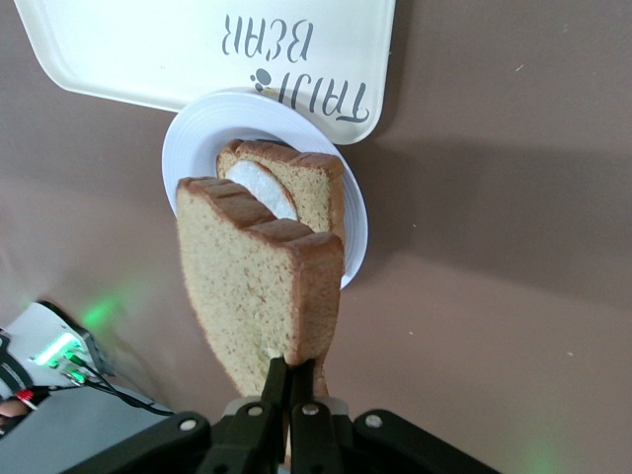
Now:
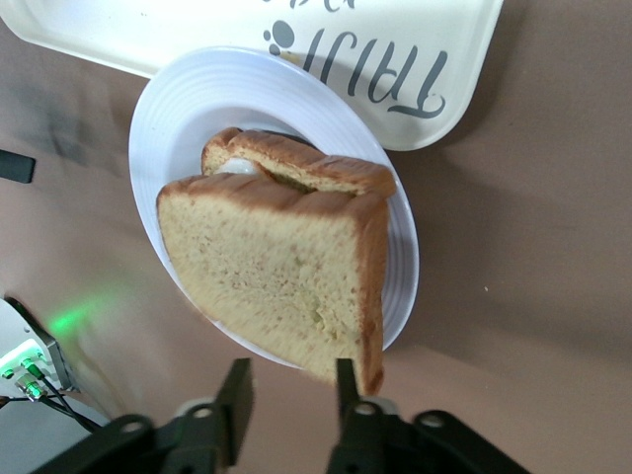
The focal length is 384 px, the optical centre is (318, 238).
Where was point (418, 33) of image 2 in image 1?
[346, 72]
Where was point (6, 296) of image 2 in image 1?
[39, 300]
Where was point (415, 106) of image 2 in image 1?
[351, 115]
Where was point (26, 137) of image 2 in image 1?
[62, 161]
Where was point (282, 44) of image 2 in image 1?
[264, 83]
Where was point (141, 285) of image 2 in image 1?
[169, 267]
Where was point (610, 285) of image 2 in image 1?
[481, 212]
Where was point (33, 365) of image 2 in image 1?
[74, 356]
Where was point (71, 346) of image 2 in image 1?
[105, 334]
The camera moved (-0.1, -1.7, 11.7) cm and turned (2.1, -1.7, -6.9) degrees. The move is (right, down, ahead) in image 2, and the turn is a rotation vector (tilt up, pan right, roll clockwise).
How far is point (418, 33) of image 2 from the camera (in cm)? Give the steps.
In image 1: (346, 72)
Lens distortion: small
Corrected for the turn = (346, 72) rotated by (-2.1, 1.7, 6.9) degrees = (376, 93)
Shift in y = 93 − 33 = 60 px
Pixels from centre = 93 − 238 = -145 px
Depth = (focal length × move down − pixels from centre × move ahead) / shift = (384 × (-1.7) − (-145) × 11.7) / 60 = (-652.8 − (-1696.5)) / 60 = 1043.7 / 60 = 17.4 cm
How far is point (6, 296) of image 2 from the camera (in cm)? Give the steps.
In image 1: (39, 300)
Lens distortion: small
Corrected for the turn = (39, 300) rotated by (-2.1, 1.7, 6.9) degrees = (49, 280)
Shift in x = 49 − 6 = 43 px
Pixels from centre = 49 − 318 = -269 px
Depth = (focal length × move right − pixels from centre × move ahead) / shift = (384 × (-0.1) − (-269) × 11.7) / 43 = (-38.4 − (-3147.3)) / 43 = 3108.9 / 43 = 72.3 cm
